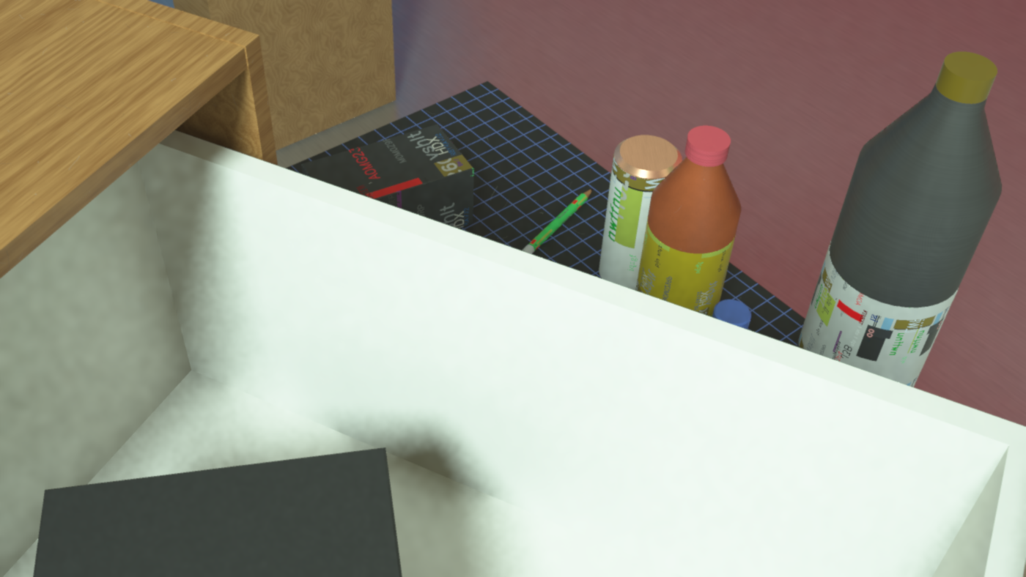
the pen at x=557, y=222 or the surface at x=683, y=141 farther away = The surface at x=683, y=141
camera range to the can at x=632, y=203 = 86.4 cm
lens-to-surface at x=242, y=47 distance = 32.8 cm
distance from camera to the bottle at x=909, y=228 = 67.7 cm
